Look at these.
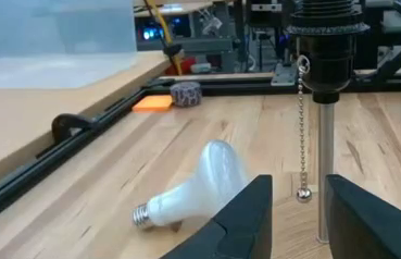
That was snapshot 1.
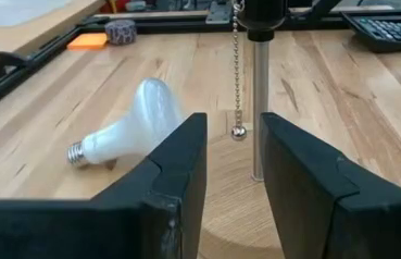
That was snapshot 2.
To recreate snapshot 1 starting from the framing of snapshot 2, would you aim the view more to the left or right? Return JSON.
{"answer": "left"}
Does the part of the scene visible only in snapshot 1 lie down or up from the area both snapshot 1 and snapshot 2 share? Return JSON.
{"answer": "up"}
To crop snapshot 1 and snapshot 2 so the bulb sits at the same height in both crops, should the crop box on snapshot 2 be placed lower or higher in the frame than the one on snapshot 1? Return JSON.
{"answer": "higher"}
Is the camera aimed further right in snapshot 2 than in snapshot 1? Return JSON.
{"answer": "yes"}
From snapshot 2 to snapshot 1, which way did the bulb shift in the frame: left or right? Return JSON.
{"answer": "right"}
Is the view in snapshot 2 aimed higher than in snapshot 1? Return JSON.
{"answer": "no"}
